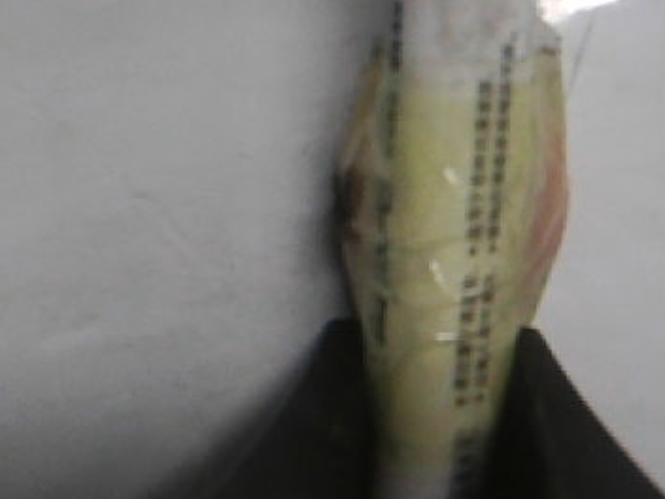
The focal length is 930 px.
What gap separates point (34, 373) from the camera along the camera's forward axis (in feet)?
0.405

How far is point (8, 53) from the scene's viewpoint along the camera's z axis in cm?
11.3

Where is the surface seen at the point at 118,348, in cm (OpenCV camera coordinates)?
(-2.6, 1.2, 12.3)

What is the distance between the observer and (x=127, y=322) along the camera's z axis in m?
0.122

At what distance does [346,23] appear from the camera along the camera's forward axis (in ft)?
0.371

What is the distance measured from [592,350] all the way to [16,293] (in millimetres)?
75

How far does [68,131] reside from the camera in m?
0.116

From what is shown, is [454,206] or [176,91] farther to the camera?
[176,91]

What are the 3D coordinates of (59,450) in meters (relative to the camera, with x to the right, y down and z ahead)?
(-0.034, 0.025, 0.127)

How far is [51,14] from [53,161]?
0.69 inches

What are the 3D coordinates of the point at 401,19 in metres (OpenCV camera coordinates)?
(0.007, -0.022, 0.090)

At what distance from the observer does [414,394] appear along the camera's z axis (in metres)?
0.100

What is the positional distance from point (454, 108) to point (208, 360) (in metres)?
0.052

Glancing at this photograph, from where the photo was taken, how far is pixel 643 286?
0.415 feet

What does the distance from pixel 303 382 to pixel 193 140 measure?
35 millimetres

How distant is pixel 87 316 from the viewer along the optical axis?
12.2 centimetres

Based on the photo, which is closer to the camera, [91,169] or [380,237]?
[380,237]

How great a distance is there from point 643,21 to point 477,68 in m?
0.039

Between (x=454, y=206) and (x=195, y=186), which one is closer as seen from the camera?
(x=454, y=206)

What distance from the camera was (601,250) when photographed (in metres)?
0.125
